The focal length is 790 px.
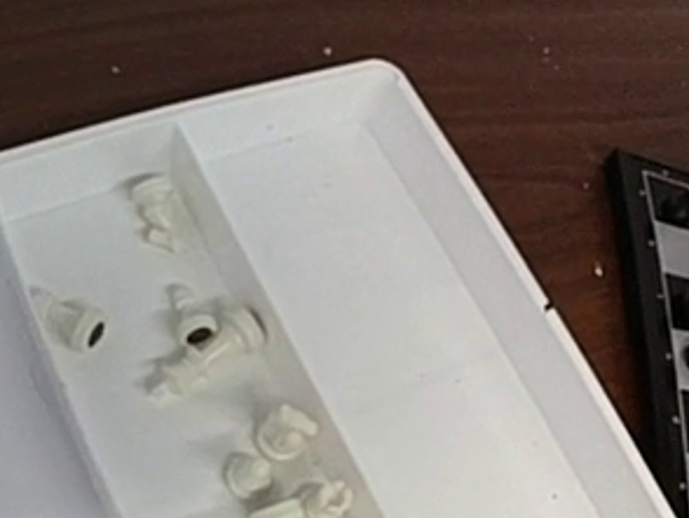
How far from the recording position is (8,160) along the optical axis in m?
0.276

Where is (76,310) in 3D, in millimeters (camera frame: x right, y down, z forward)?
(-101, 18, 284)

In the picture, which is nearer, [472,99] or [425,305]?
[425,305]

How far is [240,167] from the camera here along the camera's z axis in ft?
1.137

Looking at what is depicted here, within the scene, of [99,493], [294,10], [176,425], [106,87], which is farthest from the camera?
[294,10]

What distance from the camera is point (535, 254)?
1.234 feet

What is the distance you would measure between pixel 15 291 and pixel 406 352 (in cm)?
16.0

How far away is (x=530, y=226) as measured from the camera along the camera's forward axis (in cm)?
38.3

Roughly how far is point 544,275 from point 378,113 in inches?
4.33

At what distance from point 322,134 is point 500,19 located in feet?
0.551

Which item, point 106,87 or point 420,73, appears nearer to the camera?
point 106,87

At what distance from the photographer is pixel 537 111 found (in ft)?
1.410

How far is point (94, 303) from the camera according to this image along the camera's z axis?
0.966 feet

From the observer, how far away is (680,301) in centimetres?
36.2

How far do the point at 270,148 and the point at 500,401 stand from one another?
15.2 cm

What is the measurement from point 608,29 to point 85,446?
0.421 metres

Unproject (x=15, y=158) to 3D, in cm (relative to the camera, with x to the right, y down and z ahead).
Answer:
(-12.3, -3.9, 27.6)

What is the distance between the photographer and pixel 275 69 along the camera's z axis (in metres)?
0.388

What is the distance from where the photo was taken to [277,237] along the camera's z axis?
333 mm

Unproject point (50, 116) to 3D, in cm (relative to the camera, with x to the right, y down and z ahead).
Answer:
(-13.3, -6.6, 33.8)

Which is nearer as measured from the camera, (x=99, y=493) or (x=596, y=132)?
(x=99, y=493)

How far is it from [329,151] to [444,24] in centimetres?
13.5

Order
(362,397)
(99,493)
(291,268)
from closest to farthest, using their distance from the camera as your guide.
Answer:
(99,493) → (362,397) → (291,268)
